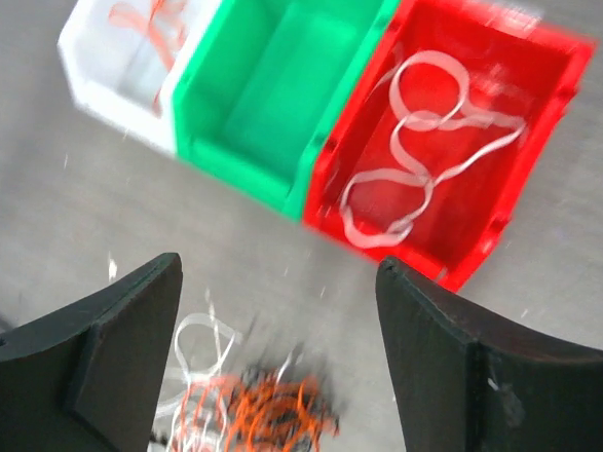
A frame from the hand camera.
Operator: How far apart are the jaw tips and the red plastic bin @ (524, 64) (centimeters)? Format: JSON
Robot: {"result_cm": 25.0}
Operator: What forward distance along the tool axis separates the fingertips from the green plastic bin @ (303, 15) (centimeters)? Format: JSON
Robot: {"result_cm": 30.1}
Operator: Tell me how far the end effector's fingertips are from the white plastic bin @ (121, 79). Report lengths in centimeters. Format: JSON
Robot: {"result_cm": 35.5}
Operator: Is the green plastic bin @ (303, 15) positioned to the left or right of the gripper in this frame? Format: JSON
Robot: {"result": "right"}
